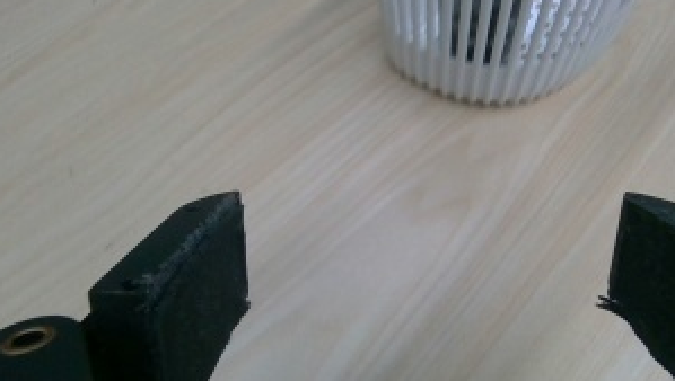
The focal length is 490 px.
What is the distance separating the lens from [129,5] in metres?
0.332

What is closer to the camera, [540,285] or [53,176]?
[540,285]

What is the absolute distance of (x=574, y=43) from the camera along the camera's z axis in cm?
21.4

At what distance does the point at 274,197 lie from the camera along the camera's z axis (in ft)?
0.780

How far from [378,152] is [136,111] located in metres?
0.136

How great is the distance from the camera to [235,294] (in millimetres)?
96

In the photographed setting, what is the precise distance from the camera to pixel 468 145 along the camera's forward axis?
0.239m

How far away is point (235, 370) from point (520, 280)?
4.76 inches

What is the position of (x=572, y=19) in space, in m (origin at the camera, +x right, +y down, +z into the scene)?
(0.100, -0.073, 0.199)

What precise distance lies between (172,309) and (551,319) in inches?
6.48

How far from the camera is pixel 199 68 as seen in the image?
29.1cm

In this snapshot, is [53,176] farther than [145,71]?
No

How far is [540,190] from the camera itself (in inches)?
8.69

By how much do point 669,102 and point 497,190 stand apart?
109mm

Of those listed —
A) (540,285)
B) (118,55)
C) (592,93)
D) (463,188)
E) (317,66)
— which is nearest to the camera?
(540,285)

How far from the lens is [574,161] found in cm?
22.7

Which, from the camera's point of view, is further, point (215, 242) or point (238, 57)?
point (238, 57)

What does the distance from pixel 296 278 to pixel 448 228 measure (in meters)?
0.070

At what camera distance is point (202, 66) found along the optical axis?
0.958 ft

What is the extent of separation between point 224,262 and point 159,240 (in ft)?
0.043

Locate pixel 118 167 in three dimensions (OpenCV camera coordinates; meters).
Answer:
(-0.110, -0.011, 0.259)

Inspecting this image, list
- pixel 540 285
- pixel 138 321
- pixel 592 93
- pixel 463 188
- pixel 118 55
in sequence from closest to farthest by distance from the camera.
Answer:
1. pixel 138 321
2. pixel 540 285
3. pixel 463 188
4. pixel 592 93
5. pixel 118 55

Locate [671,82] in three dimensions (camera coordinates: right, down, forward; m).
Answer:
(0.179, -0.058, 0.245)
